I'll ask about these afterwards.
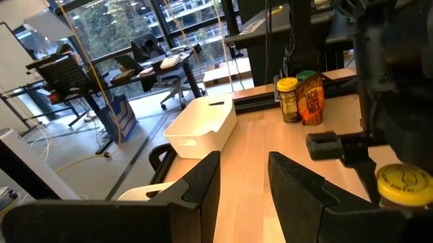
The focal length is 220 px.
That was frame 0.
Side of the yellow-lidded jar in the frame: right.
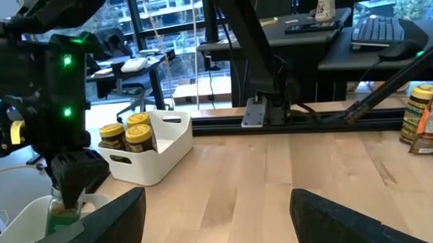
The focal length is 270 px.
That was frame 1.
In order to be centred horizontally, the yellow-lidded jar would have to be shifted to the right.
